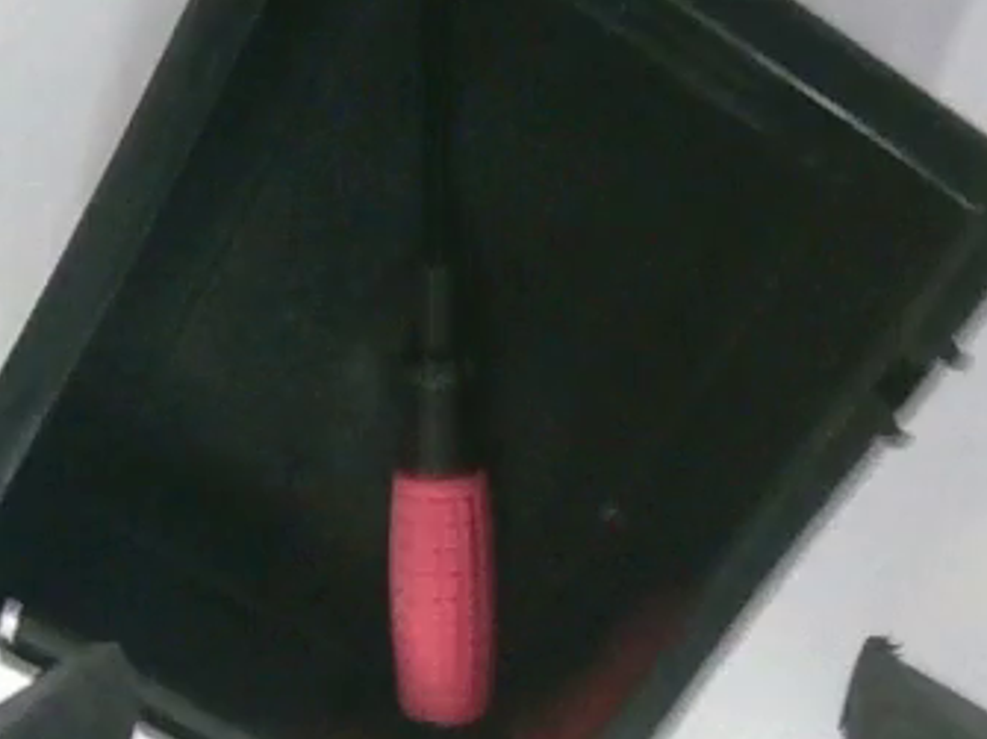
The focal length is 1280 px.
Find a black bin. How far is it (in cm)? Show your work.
Location: (75, 322)
Edges: (117, 144), (778, 571)
Size in pixels = √((778 - 117)² + (571 - 144)²) = 787 px
Physical size ≈ 11.8 cm
Depth = focal length · physical size / size in pixels = 1280 · 11.8 / 787 = 19.2 cm
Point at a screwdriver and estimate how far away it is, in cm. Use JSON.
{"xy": [437, 593], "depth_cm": 25.9}
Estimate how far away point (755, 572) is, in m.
0.201
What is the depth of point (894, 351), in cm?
19.0
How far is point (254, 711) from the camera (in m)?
0.260
